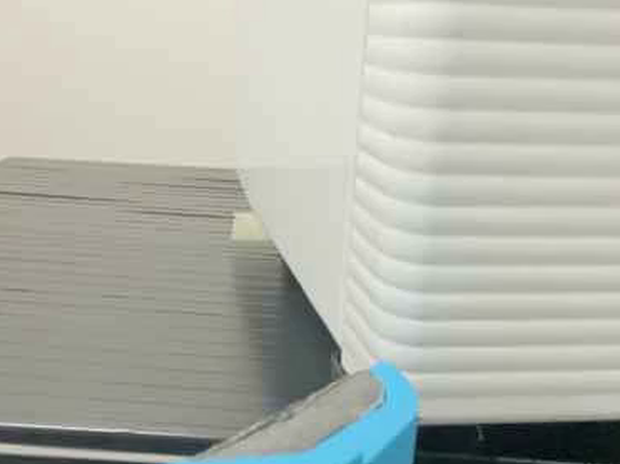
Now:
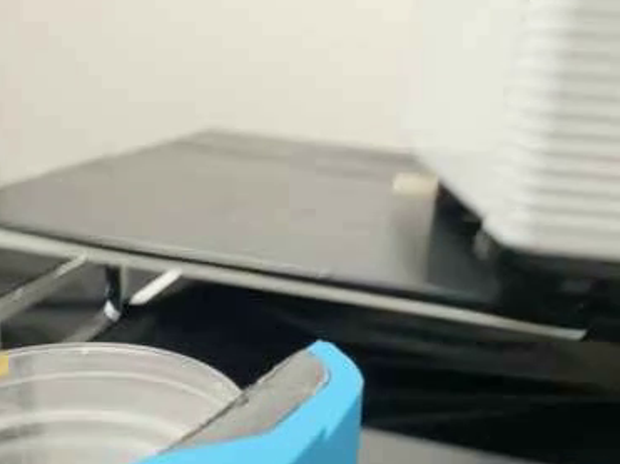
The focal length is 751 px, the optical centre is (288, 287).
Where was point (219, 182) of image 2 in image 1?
[0, 252]
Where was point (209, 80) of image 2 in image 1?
[7, 98]
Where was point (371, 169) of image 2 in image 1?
[202, 204]
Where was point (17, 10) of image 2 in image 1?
out of view
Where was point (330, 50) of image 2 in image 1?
[146, 57]
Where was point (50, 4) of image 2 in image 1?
out of view
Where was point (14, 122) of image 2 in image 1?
out of view
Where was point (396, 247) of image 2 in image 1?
[229, 349]
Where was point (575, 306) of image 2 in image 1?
[470, 437]
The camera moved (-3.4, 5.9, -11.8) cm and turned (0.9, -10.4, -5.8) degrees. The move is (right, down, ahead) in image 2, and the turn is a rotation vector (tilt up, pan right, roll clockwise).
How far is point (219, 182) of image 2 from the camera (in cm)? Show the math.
Match in image 1: (0, 252)
Lens distortion: small
With the camera's turn undone = (0, 252) rotated by (-0.9, 10.4, 5.8) degrees = (152, 244)
Disparity in x = 152 - 219 = -67 px
Pixels from centre = 152 - 288 = -136 px
Depth = (focal length · move right - pixels from centre · move ahead) / disparity = (751 · (-3.4) - (-136) · (-11.8)) / (-67) = (-2553.4 - 1604.8) / (-67) = -4158.2 / (-67) = 62.1 cm
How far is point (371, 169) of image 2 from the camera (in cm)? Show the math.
Match in image 1: (202, 204)
Lens distortion: small
With the camera's turn undone = (202, 204) rotated by (-0.9, 10.4, 5.8) degrees = (347, 215)
Disparity in y = 215 - 169 = 46 px
Pixels from centre = 215 - 287 = -72 px
Depth = (focal length · move down - pixels from centre · move ahead) / disparity = (751 · 5.9 - (-72) · (-11.8)) / 46 = (4430.9 - 849.6) / 46 = 3581.3 / 46 = 77.9 cm
